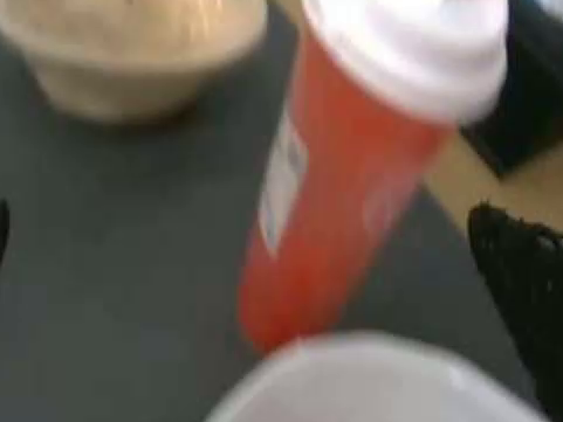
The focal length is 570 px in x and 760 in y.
### I want to know how far the spot at pixel <359, 106> is from the camera.
(A) 38.4 centimetres (B) 24.3 centimetres
(B) 24.3 centimetres

### The spot at pixel <266, 90> is how far from the camera?
(A) 70.4 centimetres (B) 50.1 centimetres (C) 98.9 centimetres (D) 35.7 centimetres
(B) 50.1 centimetres

### Can you measure the spot at pixel <317, 295> to the spot at pixel <111, 153>?
(A) 33.5 centimetres (B) 63.6 centimetres (C) 9.3 centimetres (D) 17.6 centimetres
(D) 17.6 centimetres

### What's the depth to the spot at pixel <554, 102>?
(A) 51.5 centimetres (B) 32.7 centimetres
(A) 51.5 centimetres

### Does the spot at pixel <464, 67> sit beyond the 10 centimetres mark from the camera?
(A) Yes (B) No
(A) Yes

### closer to camera: the spot at pixel <317, 295> or the spot at pixel <111, 153>?
(A) the spot at pixel <317, 295> (B) the spot at pixel <111, 153>
(A) the spot at pixel <317, 295>

